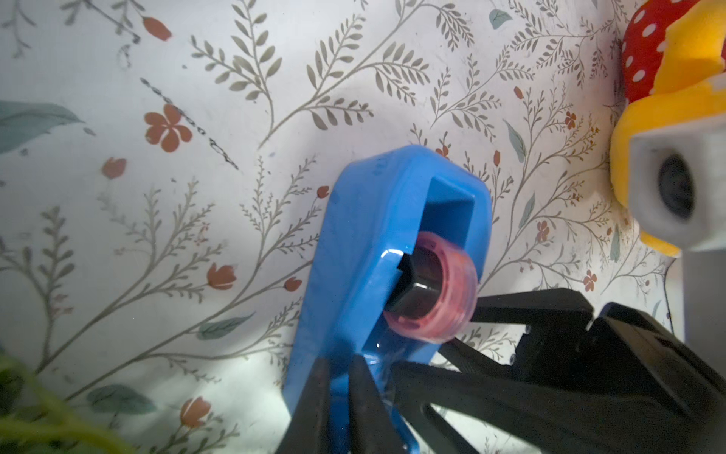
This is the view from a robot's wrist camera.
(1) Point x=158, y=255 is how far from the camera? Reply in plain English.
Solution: From the look of it, point x=158, y=255 is 4 inches from the camera.
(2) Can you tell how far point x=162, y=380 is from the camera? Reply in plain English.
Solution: From the look of it, point x=162, y=380 is 4 inches from the camera.
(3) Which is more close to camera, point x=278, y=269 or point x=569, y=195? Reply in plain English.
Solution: Of point x=569, y=195 and point x=278, y=269, the one nearer the lens is point x=278, y=269.
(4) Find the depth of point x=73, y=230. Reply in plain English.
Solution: Point x=73, y=230 appears at a camera distance of 3 inches.
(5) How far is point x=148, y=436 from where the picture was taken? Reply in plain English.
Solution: Relative to the camera, point x=148, y=436 sits at a depth of 4 inches.
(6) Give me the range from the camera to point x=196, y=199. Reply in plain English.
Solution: The camera is separated from point x=196, y=199 by 4 inches.
